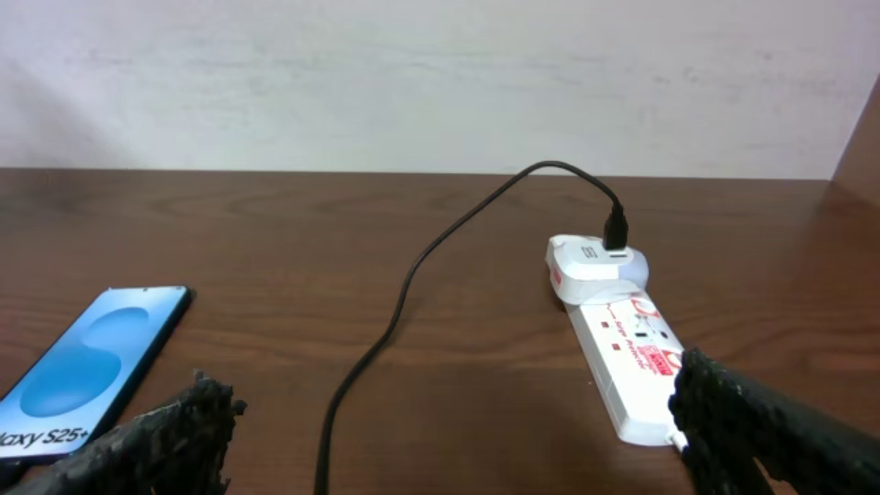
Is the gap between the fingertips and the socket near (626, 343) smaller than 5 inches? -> No
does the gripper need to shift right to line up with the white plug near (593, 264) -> Yes
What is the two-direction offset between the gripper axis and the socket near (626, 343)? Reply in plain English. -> To center the socket near (626, 343) on the tool axis, the gripper moves 5.1 inches right and 4.6 inches down.
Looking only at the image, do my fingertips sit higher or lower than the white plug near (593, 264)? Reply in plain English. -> The fingertips are lower in the image.
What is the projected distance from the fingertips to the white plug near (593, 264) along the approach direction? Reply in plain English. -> I'd say 8.9 inches.
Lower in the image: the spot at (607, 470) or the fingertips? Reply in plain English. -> The spot at (607, 470) is lower in the image.
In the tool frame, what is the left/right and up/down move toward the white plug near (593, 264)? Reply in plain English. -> Move the gripper 4.6 inches right and 3.1 inches down.
